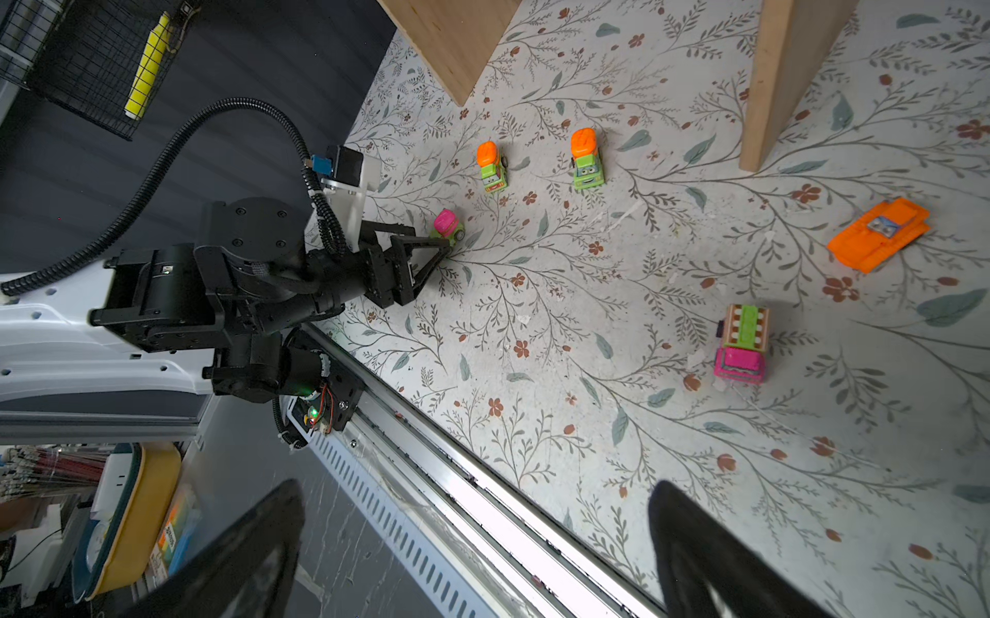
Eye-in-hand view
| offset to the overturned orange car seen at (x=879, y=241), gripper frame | right 26.6cm, up 1.8cm, forward 15.5cm |
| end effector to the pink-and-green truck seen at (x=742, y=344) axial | 14.1cm |
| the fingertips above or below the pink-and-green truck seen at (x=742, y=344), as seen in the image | below |
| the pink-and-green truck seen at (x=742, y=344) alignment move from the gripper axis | right 18.9cm, down 4.8cm |
